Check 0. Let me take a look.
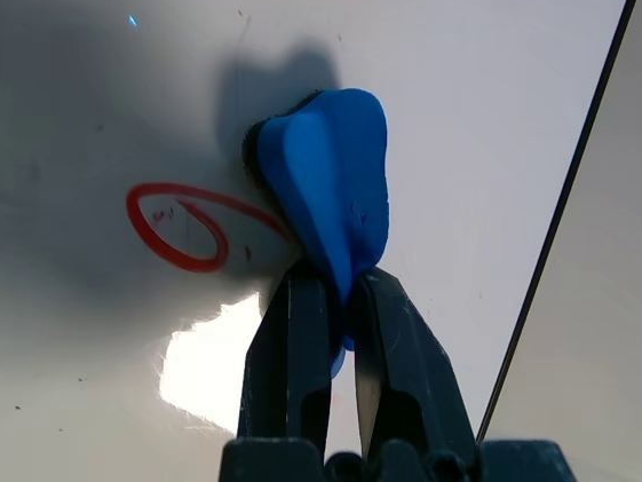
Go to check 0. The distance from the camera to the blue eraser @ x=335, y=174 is 10.8 centimeters.
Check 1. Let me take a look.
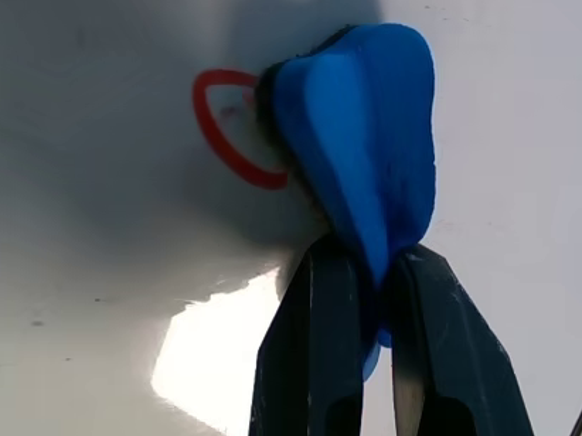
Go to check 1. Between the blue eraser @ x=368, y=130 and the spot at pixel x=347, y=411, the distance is 5.2 centimeters.
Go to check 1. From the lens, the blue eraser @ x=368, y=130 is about 10.7 centimeters away.
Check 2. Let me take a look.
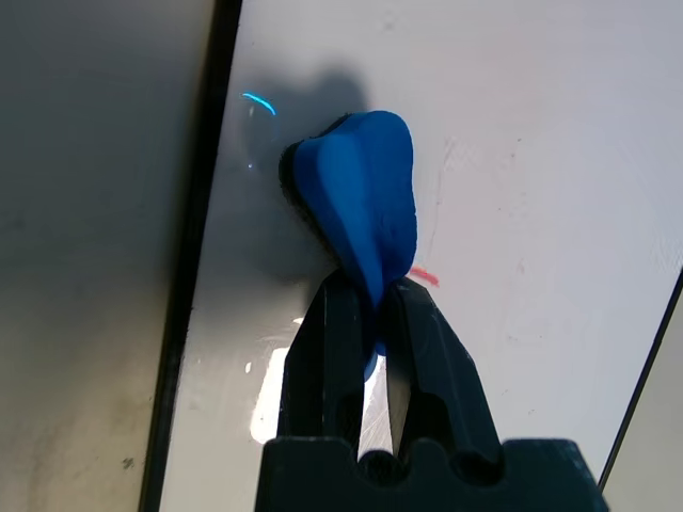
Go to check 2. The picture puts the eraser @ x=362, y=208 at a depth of 10.7 centimeters.
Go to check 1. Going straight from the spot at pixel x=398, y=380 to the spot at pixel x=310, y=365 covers 2.5 centimeters.
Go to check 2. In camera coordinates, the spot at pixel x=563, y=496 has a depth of 6.0 centimeters.
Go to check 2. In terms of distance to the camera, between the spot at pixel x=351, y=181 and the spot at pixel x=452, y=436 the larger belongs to the spot at pixel x=351, y=181.
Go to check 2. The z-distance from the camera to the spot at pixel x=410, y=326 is 9.6 centimeters.
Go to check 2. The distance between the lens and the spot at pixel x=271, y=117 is 11.6 centimeters.
